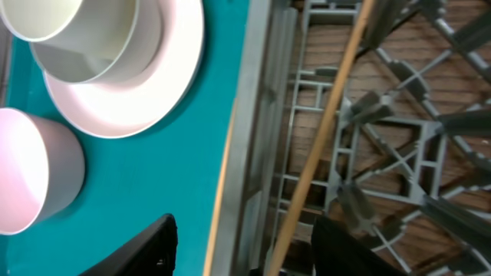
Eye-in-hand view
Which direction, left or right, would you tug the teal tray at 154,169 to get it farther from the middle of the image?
left
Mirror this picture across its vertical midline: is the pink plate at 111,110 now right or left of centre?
right
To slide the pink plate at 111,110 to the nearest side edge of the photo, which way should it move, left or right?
left
